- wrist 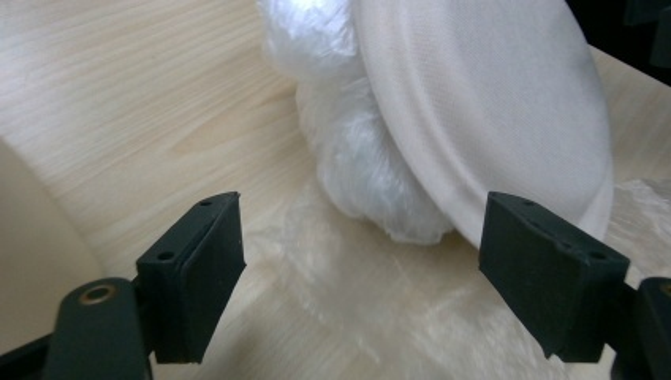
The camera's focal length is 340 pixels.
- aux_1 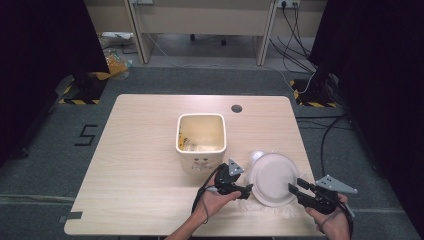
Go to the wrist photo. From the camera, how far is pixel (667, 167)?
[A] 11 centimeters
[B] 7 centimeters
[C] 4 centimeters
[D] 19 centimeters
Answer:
D
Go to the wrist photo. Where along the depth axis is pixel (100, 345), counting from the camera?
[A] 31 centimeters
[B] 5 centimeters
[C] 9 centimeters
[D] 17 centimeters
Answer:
B
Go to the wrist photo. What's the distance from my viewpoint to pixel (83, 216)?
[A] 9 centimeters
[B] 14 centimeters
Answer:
B
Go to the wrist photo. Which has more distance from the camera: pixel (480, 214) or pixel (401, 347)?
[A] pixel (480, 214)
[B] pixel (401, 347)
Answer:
B
